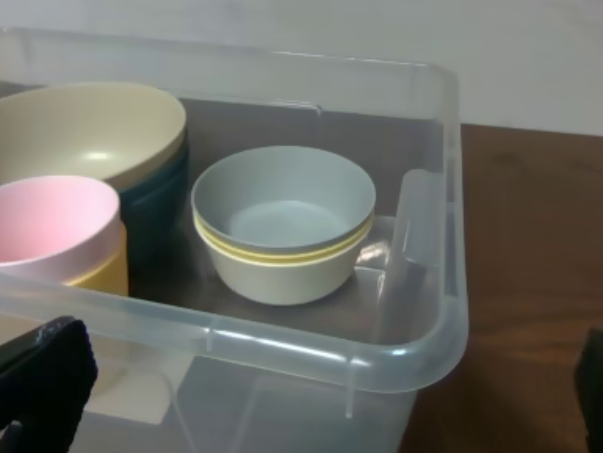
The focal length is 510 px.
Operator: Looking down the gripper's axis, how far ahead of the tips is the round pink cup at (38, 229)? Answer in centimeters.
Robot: The round pink cup at (38, 229): 15.1 centimeters.
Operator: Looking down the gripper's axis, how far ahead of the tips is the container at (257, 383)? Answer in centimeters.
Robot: The container at (257, 383): 4.8 centimeters.
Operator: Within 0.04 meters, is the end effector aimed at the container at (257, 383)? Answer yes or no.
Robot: No.
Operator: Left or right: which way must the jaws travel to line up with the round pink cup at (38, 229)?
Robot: Hmm, left.
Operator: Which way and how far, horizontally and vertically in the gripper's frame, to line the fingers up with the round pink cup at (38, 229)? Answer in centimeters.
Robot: Move the gripper 14.9 centimeters left and 5.9 centimeters down.
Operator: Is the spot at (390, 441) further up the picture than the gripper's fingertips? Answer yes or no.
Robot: No.
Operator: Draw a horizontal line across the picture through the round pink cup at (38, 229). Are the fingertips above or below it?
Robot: The fingertips appear below the round pink cup at (38, 229) in the picture.
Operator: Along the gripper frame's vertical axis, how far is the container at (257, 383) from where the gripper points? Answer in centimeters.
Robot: The up/down offset of the container at (257, 383) from the tool axis, in the gripper's frame, is 5.5 centimeters down.
